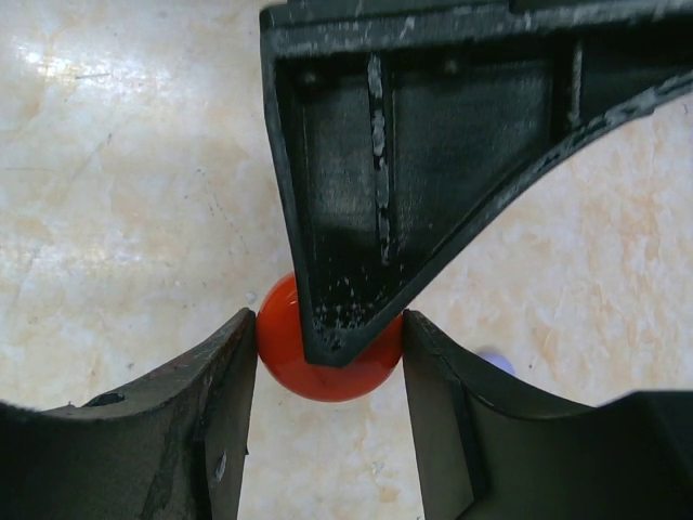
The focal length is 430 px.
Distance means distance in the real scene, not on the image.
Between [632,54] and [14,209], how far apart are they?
1.026 feet

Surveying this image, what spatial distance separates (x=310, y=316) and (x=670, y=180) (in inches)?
22.46

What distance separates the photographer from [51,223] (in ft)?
0.865

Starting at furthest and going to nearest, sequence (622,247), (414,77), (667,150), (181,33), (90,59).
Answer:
(667,150) > (622,247) > (181,33) > (90,59) > (414,77)

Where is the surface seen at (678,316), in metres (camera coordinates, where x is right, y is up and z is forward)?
(0.394, -0.063, 0.497)

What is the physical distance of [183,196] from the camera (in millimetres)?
294

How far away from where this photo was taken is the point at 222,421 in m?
0.097

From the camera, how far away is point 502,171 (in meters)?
0.091

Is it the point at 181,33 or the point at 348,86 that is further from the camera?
the point at 181,33

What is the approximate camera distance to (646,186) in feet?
1.593

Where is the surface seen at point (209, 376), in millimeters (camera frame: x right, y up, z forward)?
(-29, -24, 90)

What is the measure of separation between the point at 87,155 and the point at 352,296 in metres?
0.250

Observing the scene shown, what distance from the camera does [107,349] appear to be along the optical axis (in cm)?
27.2

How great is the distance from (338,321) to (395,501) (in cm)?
30.1

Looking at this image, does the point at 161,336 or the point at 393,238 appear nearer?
the point at 393,238

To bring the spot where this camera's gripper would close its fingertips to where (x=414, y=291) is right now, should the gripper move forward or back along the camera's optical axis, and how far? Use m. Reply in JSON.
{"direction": "back", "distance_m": 0.047}

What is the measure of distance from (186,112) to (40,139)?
9.1 cm

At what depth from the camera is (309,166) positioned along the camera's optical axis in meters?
0.101

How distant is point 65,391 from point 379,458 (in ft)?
0.759

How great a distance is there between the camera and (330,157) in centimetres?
10.0

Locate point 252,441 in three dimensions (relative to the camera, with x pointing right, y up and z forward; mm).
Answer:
(-67, -128, 305)

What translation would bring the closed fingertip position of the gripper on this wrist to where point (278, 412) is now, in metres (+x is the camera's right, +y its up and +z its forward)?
(-0.046, -0.090, 0.164)

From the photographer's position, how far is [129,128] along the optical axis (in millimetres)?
283

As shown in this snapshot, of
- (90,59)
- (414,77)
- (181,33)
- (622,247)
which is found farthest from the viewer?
(622,247)

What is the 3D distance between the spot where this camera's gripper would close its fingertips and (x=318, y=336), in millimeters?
38

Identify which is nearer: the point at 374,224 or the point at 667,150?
the point at 374,224

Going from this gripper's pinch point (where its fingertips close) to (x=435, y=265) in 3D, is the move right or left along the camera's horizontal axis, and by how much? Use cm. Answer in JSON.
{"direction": "right", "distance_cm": 2.4}
